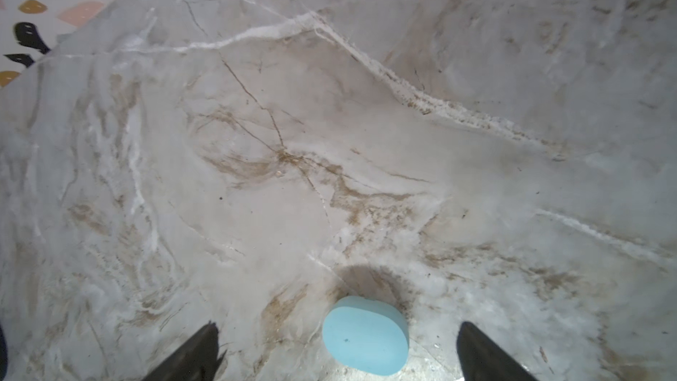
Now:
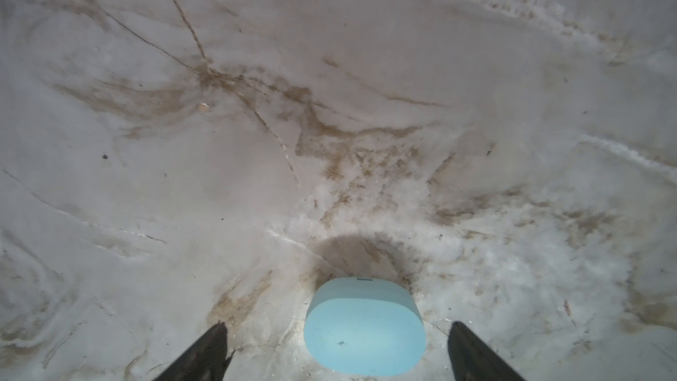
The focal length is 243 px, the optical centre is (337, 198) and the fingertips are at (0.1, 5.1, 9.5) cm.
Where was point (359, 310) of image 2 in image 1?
[361, 318]
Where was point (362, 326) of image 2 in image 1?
[362, 331]
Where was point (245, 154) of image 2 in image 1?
[299, 203]
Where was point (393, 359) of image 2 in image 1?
[386, 365]
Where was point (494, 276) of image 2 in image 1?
[474, 314]
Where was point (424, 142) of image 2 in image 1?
[415, 205]
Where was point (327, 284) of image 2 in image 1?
[343, 298]
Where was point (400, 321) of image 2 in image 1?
[391, 335]
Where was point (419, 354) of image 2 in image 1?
[409, 370]
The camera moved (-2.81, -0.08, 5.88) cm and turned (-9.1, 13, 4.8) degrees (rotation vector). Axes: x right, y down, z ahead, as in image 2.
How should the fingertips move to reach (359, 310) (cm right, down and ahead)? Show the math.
Same point in image 1: (361, 318)
Lens distortion: small
Without the rotation = (361, 318) rotated by (9.1, -13, -4.8) degrees = (314, 273)
Disparity in x = 314 − 359 = -45 px
Pixels from centre = 314 − 337 = -23 px
Depth = (focal length × move right − pixels from centre × move ahead) / disparity = (243 × (-2.81) − (-23) × 5.88) / (-45) = (-682.83 − (-135.24)) / (-45) = -547.59 / (-45) = 12.2 cm
Right of the camera ≈ 1.1 cm
Down from the camera ≈ 5.2 cm
Offset = (right, down, depth) − fingertips = (1.1, 5.2, 12.2) − (0.1, 5.1, 9.5) = (1.0, 0.1, 2.7) cm
If I closed now, would that point be between the fingertips? no
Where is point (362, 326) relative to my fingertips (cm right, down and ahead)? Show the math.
Same point in image 1: (362, 331)
Lens distortion: small
Without the rotation = (362, 331) rotated by (9.1, -13, -4.8) degrees = (316, 284)
Disparity in x = 316 − 362 = -46 px
Pixels from centre = 316 − 337 = -21 px
Depth = (focal length × move right − pixels from centre × move ahead) / disparity = (243 × (-2.81) − (-21) × 5.88) / (-46) = (-682.83 − (-123.48)) / (-46) = -559.35 / (-46) = 12.2 cm
Right of the camera ≈ 1.2 cm
Down from the camera ≈ 6.0 cm
Offset = (right, down, depth) − fingertips = (1.2, 6.0, 12.2) − (0.1, 5.1, 9.5) = (1.1, 0.9, 2.7) cm
If I closed now, would that point be between the fingertips? no
